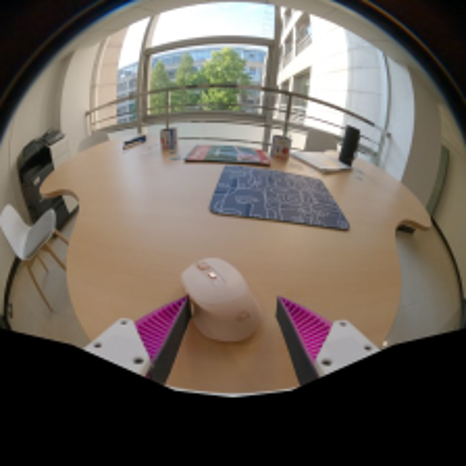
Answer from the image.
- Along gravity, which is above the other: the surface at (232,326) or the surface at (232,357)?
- The surface at (232,326)
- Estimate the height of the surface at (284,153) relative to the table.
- Around 29 mm
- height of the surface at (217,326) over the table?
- Around 28 mm
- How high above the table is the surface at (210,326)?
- Around 25 mm
